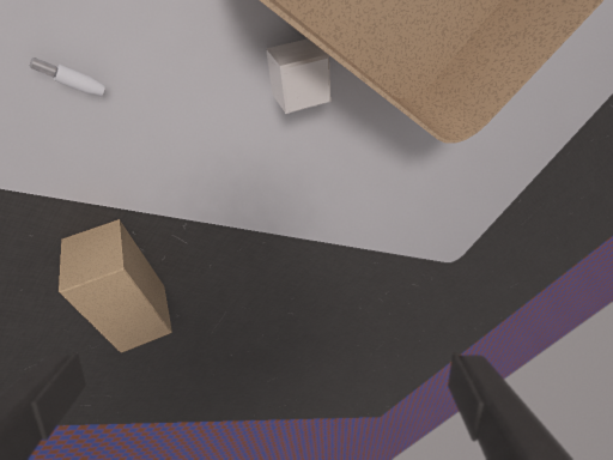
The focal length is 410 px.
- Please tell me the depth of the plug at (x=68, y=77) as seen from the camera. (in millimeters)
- 199 millimeters
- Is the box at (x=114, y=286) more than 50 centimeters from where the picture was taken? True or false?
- False
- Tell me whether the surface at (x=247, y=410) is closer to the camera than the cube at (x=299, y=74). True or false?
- False
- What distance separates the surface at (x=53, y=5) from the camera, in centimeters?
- 18.5 centimeters
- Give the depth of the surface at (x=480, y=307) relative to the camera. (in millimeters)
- 601 millimeters
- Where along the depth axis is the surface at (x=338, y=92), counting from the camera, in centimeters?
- 27.0 centimeters
